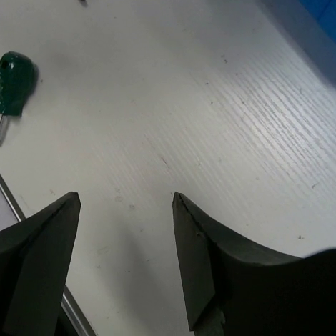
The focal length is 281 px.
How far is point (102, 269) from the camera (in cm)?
26.9
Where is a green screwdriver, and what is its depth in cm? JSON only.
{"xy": [12, 82], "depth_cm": 26.3}
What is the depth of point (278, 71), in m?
0.22
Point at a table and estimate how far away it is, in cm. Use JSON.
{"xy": [230, 136], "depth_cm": 22.9}
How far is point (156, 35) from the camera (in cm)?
24.5
